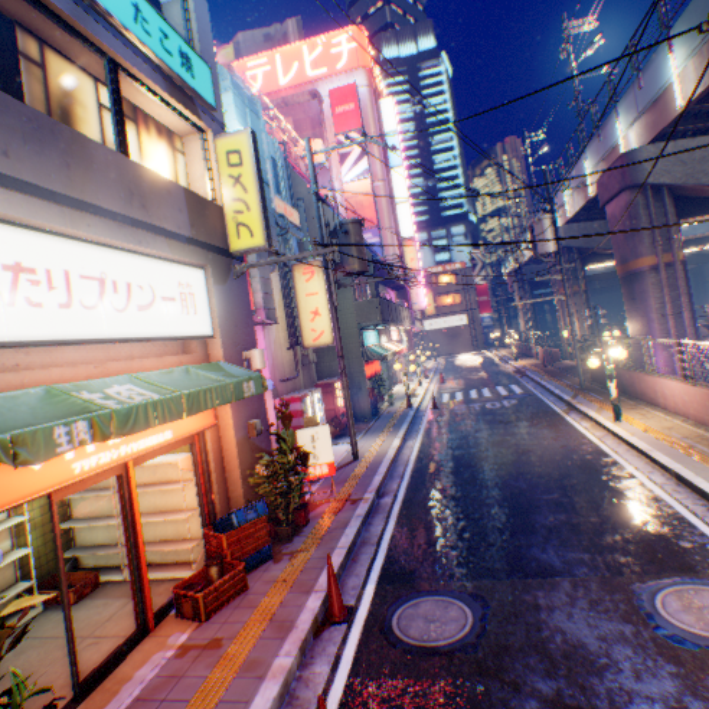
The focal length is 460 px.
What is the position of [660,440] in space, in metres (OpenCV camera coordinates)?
(7.51, 2.06, 11.50)

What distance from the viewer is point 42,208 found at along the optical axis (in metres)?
5.12

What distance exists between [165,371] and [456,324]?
6137cm

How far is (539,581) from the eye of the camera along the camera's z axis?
6.73 metres

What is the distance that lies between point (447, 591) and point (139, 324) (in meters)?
5.87

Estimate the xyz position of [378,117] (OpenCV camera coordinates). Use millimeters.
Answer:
(2247, -22611, 42417)

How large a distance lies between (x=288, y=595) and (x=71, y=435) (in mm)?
4184

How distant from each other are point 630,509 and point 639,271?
1321 centimetres

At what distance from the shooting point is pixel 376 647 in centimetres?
587

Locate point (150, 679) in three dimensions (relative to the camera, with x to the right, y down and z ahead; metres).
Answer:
(-2.38, 3.75, 5.61)

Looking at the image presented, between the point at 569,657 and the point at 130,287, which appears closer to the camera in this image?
the point at 569,657

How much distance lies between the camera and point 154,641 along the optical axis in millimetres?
6347

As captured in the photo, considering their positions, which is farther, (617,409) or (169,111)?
(617,409)

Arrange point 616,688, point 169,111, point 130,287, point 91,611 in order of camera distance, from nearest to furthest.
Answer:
point 616,688 → point 130,287 → point 91,611 → point 169,111

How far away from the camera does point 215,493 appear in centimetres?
849

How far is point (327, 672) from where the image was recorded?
5.57 m

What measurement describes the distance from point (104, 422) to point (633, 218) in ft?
65.3

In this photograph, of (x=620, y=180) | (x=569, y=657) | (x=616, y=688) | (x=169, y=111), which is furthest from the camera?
(x=620, y=180)

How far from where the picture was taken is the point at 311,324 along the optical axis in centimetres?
1774

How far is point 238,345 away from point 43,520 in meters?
4.61

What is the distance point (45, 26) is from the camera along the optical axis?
235 inches

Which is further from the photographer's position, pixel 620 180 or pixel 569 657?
pixel 620 180

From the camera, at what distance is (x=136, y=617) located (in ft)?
21.8
